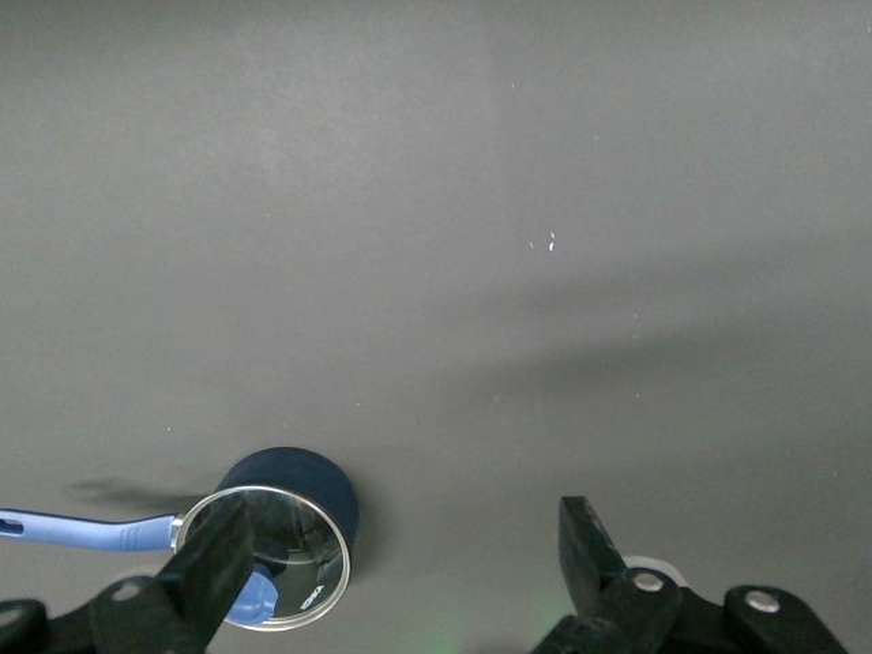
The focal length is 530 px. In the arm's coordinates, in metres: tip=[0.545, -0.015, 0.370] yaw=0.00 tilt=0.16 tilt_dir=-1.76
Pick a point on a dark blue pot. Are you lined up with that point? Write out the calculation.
Dark blue pot: pixel (300, 484)
Spot straight below the gripper: (441, 302)
Gap right in the image ≈ -0.141 m
Gap up in the image ≈ -0.172 m
Image right, in the arm's axes = (cos(yaw), sin(yaw)) = (cos(0.00), sin(0.00)) = (1.000, 0.000)
Image up, in the arm's axes = (-sin(yaw), cos(yaw)) = (0.000, 1.000)
Move = gap right × image right + gap up × image up = -0.141 × (1.000, 0.000) + (-0.172) × (0.000, 1.000) = (-0.141, -0.172) m
Target = tip + move = (0.545, -0.015) + (-0.141, -0.172) = (0.404, -0.187) m
Length of the move = √((-0.141)² + (-0.172)²) = 0.222 m
Lined up (within 0.02 m)? 0.222 ≥ 0.02, so no
